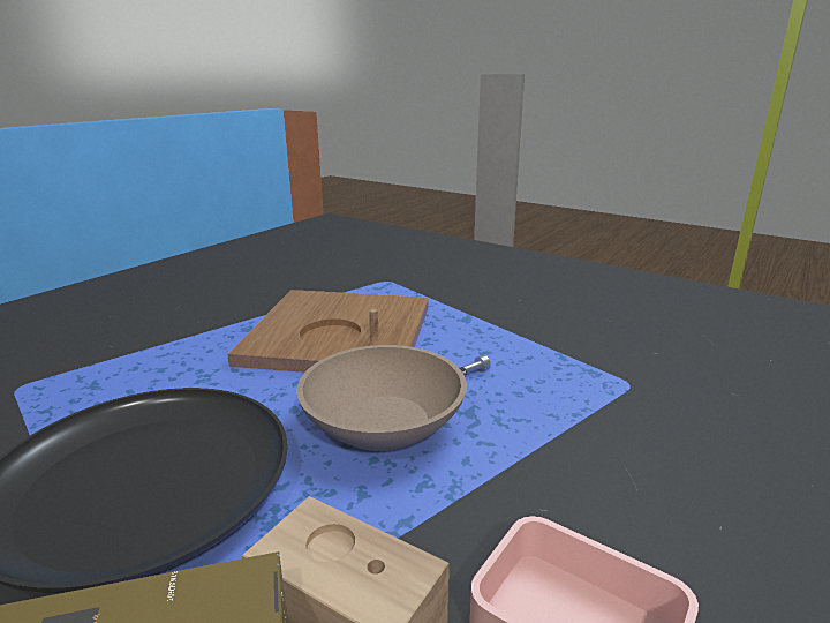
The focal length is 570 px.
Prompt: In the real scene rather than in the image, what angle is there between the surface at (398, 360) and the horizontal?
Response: 60°.

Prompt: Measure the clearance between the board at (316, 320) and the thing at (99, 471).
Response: 5.5 centimetres.

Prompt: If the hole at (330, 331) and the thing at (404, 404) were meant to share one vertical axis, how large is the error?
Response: 11.8 centimetres.

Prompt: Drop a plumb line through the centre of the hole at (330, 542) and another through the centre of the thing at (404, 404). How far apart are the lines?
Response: 12.5 centimetres.

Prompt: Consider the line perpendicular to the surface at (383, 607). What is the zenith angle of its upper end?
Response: 0°.

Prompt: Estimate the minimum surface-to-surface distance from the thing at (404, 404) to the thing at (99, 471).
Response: 1.4 centimetres.

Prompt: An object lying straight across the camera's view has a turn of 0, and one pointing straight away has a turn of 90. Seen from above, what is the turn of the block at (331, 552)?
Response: 32°.

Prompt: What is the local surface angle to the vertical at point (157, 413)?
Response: 67°.

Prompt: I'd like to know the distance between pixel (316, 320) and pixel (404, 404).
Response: 13.5 centimetres.

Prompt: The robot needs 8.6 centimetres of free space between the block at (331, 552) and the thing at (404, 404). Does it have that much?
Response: Nope.

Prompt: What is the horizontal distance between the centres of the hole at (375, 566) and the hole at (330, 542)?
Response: 2.1 centimetres.

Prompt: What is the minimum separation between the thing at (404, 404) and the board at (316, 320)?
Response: 1.2 centimetres.

